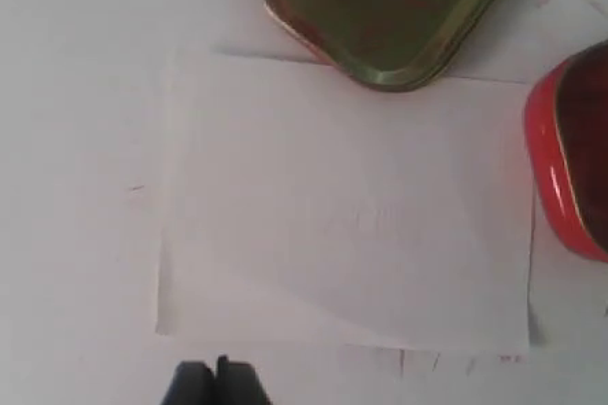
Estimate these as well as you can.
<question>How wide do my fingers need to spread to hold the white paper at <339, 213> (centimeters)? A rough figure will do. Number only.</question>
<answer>10</answer>
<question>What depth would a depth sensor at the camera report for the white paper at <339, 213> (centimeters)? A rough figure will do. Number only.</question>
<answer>26</answer>
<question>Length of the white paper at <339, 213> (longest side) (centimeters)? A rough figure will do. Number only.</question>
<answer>14</answer>
